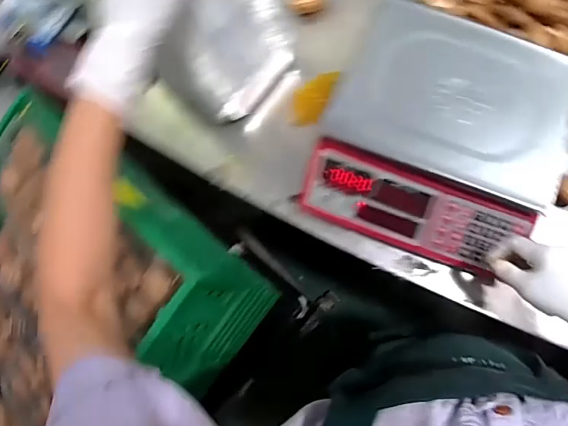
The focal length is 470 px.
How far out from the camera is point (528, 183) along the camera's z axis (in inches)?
19.76

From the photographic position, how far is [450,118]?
52.3 cm

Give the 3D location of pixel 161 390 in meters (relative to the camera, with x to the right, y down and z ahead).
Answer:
(-0.091, 0.127, 0.308)

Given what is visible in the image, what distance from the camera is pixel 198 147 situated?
72.0 cm

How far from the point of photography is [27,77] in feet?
2.89

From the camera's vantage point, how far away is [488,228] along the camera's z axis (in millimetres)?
532

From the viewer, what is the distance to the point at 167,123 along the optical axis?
749 mm

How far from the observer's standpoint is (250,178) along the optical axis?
685 millimetres

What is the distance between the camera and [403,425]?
11.06 inches

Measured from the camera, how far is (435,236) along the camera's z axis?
0.56 m
